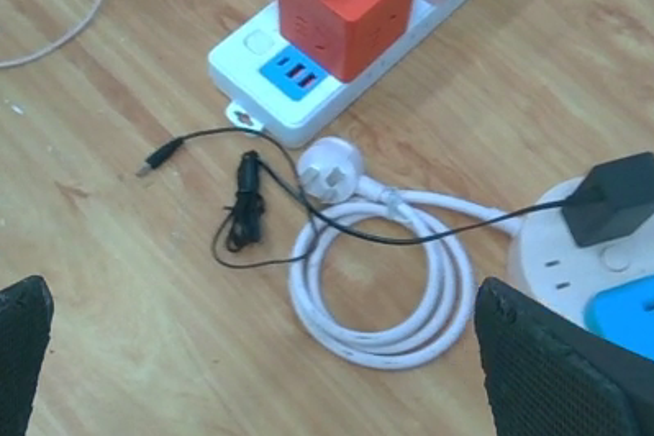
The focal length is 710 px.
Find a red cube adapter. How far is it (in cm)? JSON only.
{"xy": [348, 10], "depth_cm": 37.3}
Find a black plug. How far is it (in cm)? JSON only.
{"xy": [617, 199], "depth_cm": 33.6}
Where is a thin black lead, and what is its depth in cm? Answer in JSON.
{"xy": [243, 215], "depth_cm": 40.7}
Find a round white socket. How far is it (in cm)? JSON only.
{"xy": [625, 253], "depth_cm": 37.5}
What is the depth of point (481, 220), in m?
0.41
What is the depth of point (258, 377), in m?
0.38
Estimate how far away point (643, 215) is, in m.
0.35
